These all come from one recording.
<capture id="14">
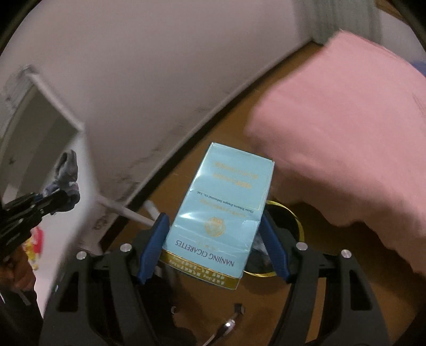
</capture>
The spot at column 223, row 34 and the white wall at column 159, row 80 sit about 0.530 m from each other.
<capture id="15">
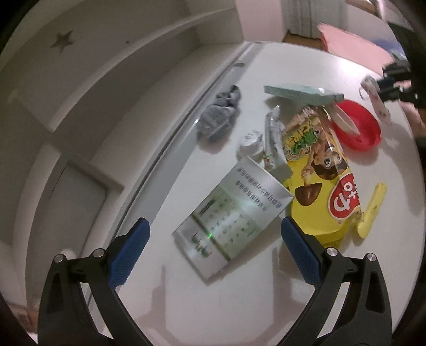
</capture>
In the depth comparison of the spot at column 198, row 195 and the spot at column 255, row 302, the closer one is the spot at column 255, row 302.
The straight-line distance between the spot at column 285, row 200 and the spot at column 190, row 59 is 0.400 m.
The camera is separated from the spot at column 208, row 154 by 0.174 m.
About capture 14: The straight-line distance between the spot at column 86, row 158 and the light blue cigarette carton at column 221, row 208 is 0.358 m.
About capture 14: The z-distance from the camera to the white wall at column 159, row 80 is 0.712 m.
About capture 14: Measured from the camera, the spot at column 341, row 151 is 0.322 m away.
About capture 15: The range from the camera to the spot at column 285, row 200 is 0.104 m.
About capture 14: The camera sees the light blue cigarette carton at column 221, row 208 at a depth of 0.100 m.
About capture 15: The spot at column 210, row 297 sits 0.105 m from the camera.
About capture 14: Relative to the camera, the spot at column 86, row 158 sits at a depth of 0.291 m.
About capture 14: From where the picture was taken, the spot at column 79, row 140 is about 0.354 m away.
